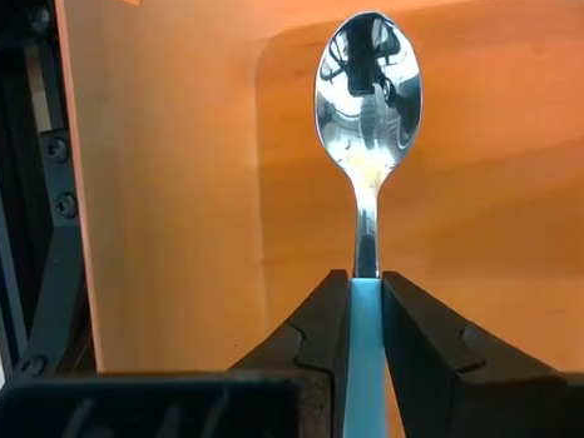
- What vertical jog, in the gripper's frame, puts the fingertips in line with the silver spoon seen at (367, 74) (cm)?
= up 5.4
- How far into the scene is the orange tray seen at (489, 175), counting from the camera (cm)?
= 12.5
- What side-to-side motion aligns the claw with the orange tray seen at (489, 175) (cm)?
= right 4.0
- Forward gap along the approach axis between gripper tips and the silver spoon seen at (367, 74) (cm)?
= 0.9
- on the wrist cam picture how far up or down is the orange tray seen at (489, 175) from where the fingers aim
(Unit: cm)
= up 2.4
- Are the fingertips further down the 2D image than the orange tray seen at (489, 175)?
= yes
